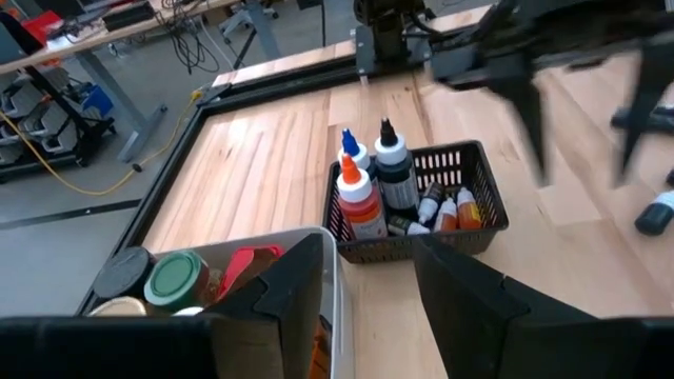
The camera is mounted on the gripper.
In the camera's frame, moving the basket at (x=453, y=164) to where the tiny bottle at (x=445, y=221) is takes 1.8 cm to the left, 5.6 cm down and 3.4 cm back.
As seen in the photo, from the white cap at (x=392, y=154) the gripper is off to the left.
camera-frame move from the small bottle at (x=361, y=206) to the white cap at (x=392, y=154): 2.7 cm to the right, 4.5 cm up and 1.0 cm forward
